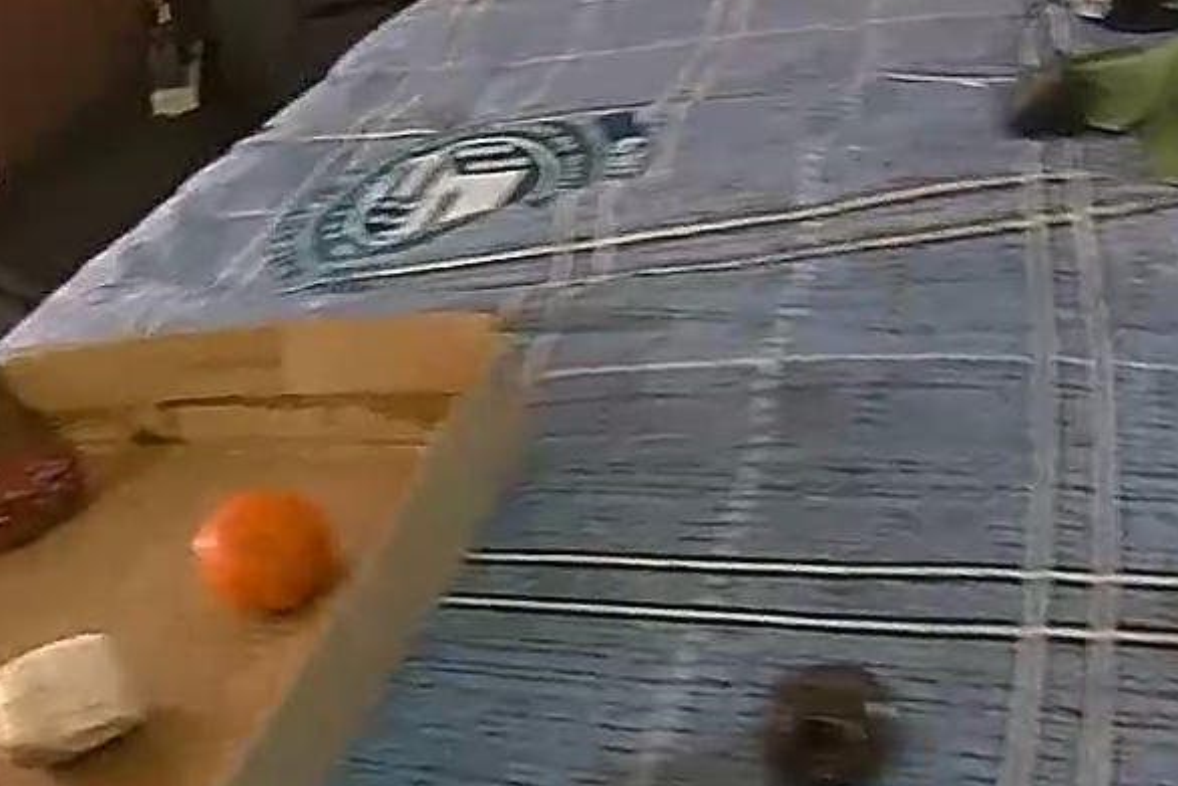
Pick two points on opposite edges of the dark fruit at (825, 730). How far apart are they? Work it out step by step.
Real span ≈ 2.5 cm
Endpoints: (760, 730), (895, 730)
Span in the image = 895 - 760 = 135 px
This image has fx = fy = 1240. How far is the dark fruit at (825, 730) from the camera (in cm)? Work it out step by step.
Distance from the camera = focal length · real span / span in the image = 1240 · 2.5 / 135 = 23.0 cm
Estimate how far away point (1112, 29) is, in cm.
43.2
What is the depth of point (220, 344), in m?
0.358
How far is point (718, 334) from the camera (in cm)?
33.9
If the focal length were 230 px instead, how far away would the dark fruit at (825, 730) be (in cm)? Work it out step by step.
Distance from the camera = focal length · real span / span in the image = 230 · 2.5 / 135 = 4.3 cm
